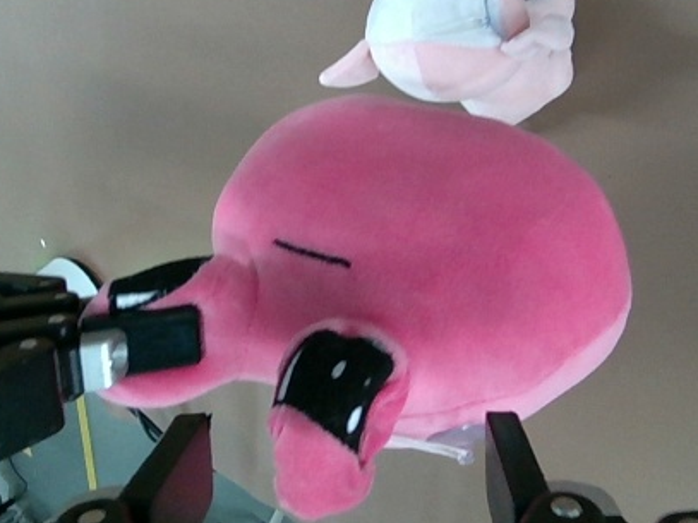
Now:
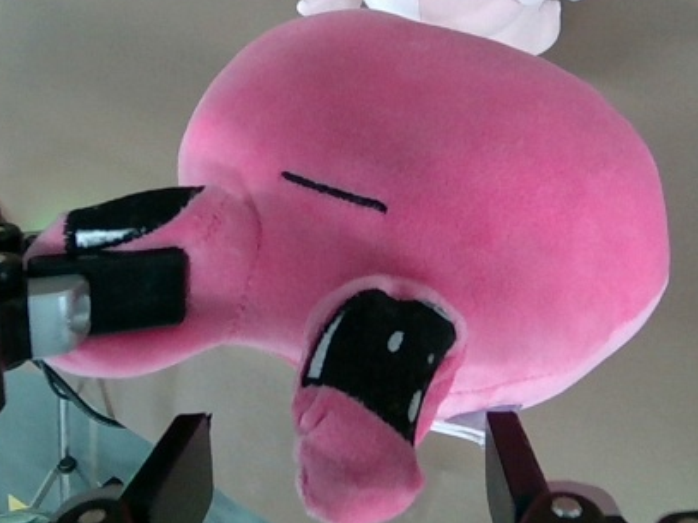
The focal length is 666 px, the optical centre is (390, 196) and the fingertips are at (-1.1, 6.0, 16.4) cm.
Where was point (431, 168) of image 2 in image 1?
[385, 230]
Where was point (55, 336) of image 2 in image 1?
[100, 375]
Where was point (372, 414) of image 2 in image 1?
[315, 424]
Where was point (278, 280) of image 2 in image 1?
[272, 326]
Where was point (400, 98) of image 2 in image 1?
[363, 173]
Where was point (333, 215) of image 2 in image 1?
[310, 272]
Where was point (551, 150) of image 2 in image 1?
[491, 206]
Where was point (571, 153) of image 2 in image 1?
[511, 207]
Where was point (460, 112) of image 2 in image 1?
[412, 181]
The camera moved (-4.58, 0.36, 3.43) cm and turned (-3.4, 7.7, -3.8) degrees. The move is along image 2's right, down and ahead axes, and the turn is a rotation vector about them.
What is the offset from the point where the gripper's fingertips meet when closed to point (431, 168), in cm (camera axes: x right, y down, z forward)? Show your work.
In image 1: (385, 230)
Lens distortion: small
Corrected for the turn = (385, 230) rotated by (3.4, -7.7, 3.8) degrees = (294, 187)
Disparity in x = 294 − 431 = -137 px
Pixels from centre = 294 − 390 = -96 px
Depth = (focal length × move right − pixels from centre × move ahead) ÷ disparity = (666 × (-4.58) − (-96) × 3.43) ÷ (-137) = (-3050.28 − (-329.28)) ÷ (-137) = -2721 ÷ (-137) = 19.9 cm
Right of the camera = (x − centre x) × depth ÷ focal length = (431 − 390) × 19.9 ÷ 666 = 1.2 cm
Down from the camera = (y − centre y) × depth ÷ focal length = (168 − 196) × 19.9 ÷ 666 = -0.8 cm
From the fingertips = (right, down, depth) − fingertips = (1.2, -0.8, 19.9) − (-1.1, 6.0, 16.4) = (2.3, -6.8, 3.5) cm
Is that point where the fingertips would close? no
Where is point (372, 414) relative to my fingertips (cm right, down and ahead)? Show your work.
In image 1: (315, 424)
Lens distortion: small
Corrected for the turn = (315, 424) rotated by (3.4, -7.7, 3.8) degrees = (211, 377)
Disparity in x = 211 − 372 = -161 px
Pixels from centre = 211 − 390 = -179 px
Depth = (focal length × move right − pixels from centre × move ahead) ÷ disparity = (666 × (-4.58) − (-179) × 3.43) ÷ (-161) = (-3050.28 − (-613.97)) ÷ (-161) = -2436.31 ÷ (-161) = 15.1 cm
Right of the camera = (x − centre x) × depth ÷ focal length = (372 − 390) × 15.1 ÷ 666 = -0.4 cm
Down from the camera = (y − centre y) × depth ÷ focal length = (414 − 196) × 15.1 ÷ 666 = 4.9 cm
From the fingertips = (right, down, depth) − fingertips = (-0.4, 4.9, 15.1) − (-1.1, 6.0, 16.4) = (0.7, -1.1, -1.3) cm
Is that point where the fingertips would close? maybe
